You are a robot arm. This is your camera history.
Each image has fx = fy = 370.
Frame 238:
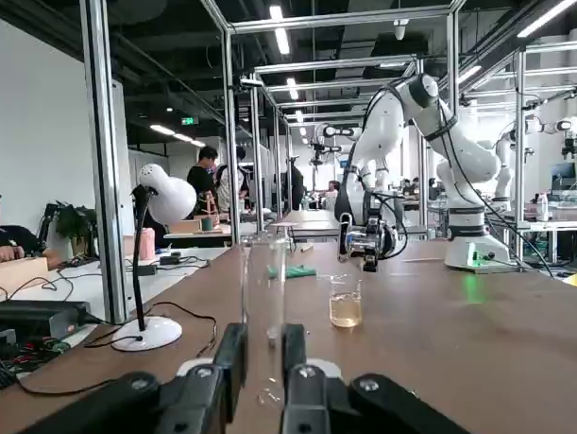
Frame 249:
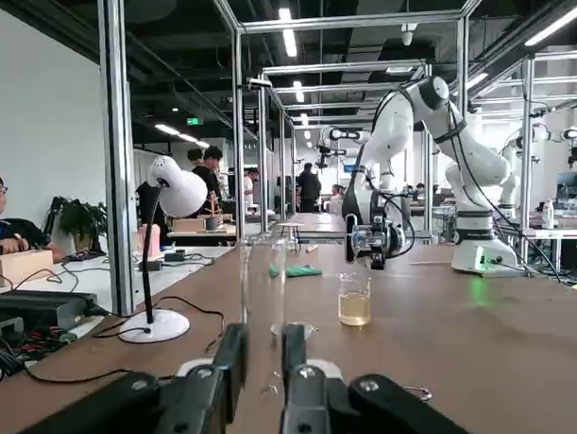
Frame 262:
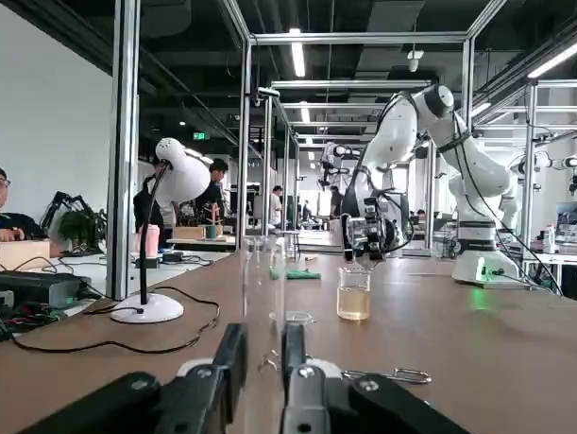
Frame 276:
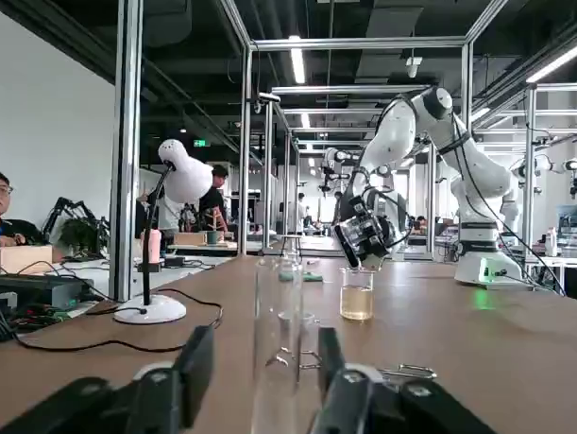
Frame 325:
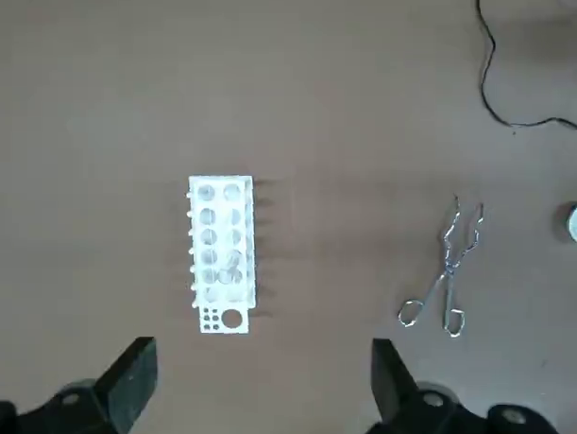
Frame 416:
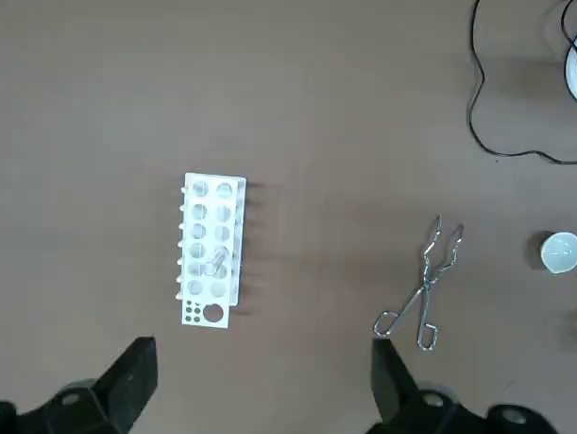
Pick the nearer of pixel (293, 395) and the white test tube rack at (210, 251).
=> the white test tube rack at (210, 251)
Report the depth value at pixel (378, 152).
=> about 59.7 cm
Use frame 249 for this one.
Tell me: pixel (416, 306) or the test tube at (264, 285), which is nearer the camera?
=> the test tube at (264, 285)
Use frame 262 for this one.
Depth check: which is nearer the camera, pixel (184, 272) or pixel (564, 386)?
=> pixel (564, 386)
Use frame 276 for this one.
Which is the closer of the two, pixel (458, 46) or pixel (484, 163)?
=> pixel (484, 163)
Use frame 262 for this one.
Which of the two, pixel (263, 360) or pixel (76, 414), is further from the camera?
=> pixel (263, 360)
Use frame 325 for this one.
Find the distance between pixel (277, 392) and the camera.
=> about 64.6 cm
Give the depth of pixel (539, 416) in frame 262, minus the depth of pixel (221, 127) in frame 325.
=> -17.9 cm
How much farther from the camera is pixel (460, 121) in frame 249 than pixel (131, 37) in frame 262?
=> 35.7 cm
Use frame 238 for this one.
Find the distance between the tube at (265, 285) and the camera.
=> about 13.9 cm
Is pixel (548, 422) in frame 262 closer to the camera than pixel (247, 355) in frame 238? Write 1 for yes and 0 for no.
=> 0
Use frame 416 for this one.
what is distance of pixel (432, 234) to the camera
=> about 61.3 cm
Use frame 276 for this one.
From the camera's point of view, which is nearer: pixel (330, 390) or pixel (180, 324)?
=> pixel (330, 390)
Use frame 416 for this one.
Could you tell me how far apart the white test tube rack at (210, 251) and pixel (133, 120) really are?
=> about 26.0 cm
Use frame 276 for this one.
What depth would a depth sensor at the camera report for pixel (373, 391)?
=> about 9.9 cm
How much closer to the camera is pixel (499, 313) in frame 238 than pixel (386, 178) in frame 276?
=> 27.3 cm
